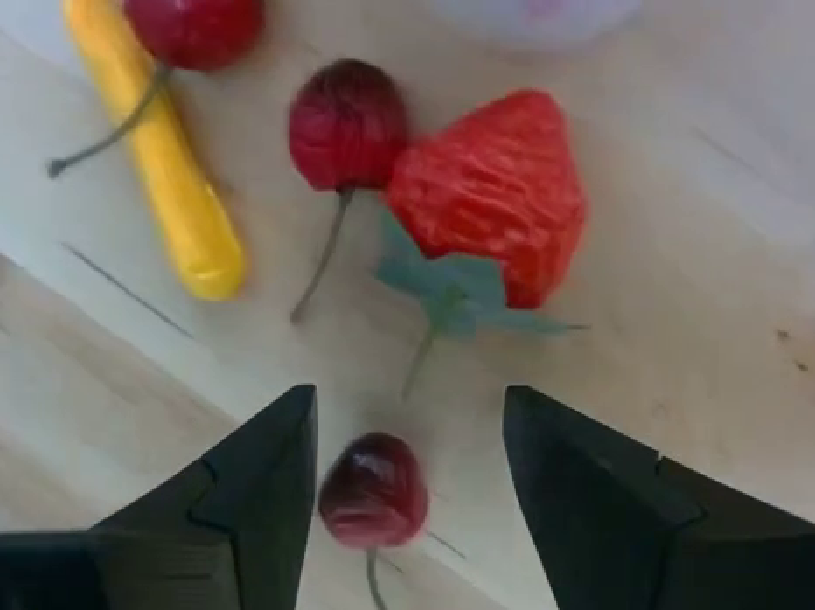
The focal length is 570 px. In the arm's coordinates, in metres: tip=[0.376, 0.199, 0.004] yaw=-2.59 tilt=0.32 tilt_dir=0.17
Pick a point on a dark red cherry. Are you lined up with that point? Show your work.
Dark red cherry: pixel (371, 495)
Spot straight below the gripper: (433, 395)
Gap right in the image ≈ -0.009 m
Gap up in the image ≈ -0.015 m
Image right, in the arm's axes = (cos(yaw), sin(yaw)) = (cos(-2.59), sin(-2.59)) = (-0.852, -0.524)
Image up, in the arm's axes = (-sin(yaw), cos(yaw)) = (0.524, -0.852)
Move = gap right · image right + gap up · image up = -0.009 · (-0.852, -0.524) + (-0.015) · (0.524, -0.852) = (0.000, 0.017) m
Goal = tip + move = (0.376, 0.199) + (0.000, 0.017) = (0.376, 0.216) m
Distance to move = √(0.000² + 0.017²) = 0.017 m
Lined up (within 0.02 m)? 0.017 < 0.02, so yes
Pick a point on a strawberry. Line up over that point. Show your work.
Strawberry: pixel (495, 175)
Spot straight below the gripper: (433, 395)
Gap right in the image ≈ 0.011 m
Gap up in the image ≈ 0.043 m
Image right, in the arm's axes = (cos(yaw), sin(yaw)) = (cos(-2.59), sin(-2.59)) = (-0.852, -0.524)
Image up, in the arm's axes = (-sin(yaw), cos(yaw)) = (0.524, -0.852)
Move = gap right · image right + gap up · image up = 0.011 · (-0.852, -0.524) + 0.043 · (0.524, -0.852) = (0.013, -0.042) m
Goal = tip + move = (0.376, 0.199) + (0.013, -0.042) = (0.389, 0.157) m
Distance to move = √(0.013² + (-0.042)²) = 0.044 m
Lined up to begin with (within 0.02 m)? 0.044 ≥ 0.02, so no
